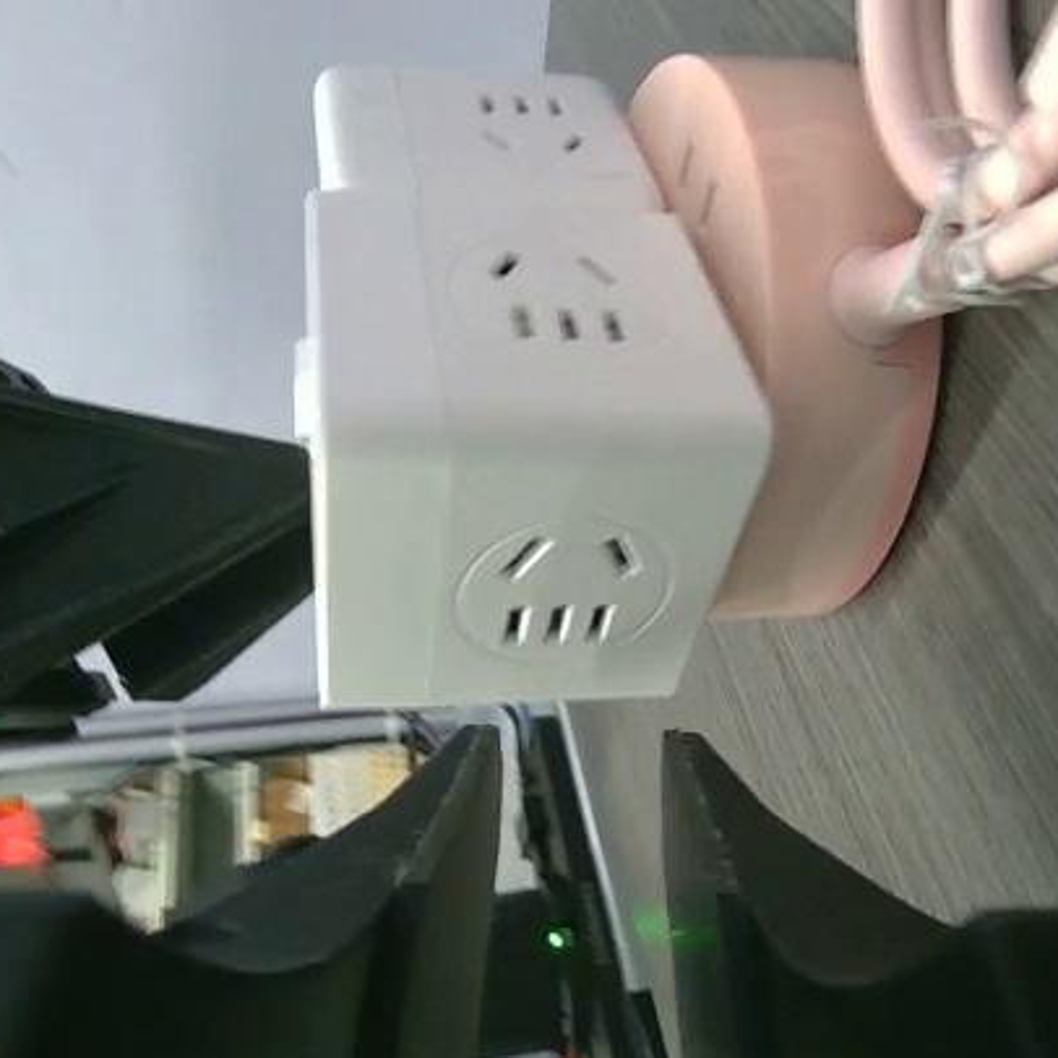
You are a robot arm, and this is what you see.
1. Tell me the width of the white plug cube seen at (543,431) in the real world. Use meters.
approximately 0.058 m
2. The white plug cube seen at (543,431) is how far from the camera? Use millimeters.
approximately 129 mm
